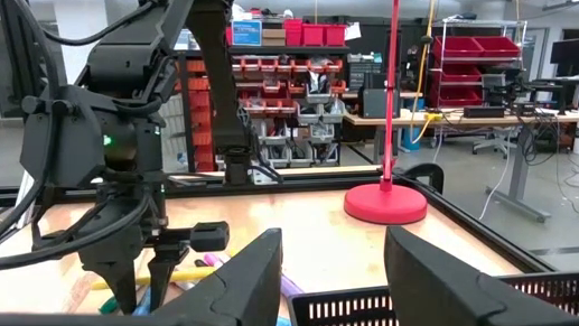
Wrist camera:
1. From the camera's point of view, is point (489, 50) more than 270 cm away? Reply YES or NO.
YES
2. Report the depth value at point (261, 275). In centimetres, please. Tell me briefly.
Close to 7.3 cm.
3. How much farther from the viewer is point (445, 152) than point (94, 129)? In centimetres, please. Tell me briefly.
Around 401.5 cm, I think.
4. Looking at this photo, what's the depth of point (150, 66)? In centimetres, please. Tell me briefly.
34.7 cm, roughly.
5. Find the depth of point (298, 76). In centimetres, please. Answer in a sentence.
It's roughly 229.7 cm from the lens.
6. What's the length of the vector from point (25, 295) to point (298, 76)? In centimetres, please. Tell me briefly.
Estimated: 203.8 cm.
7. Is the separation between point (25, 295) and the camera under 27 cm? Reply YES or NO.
NO
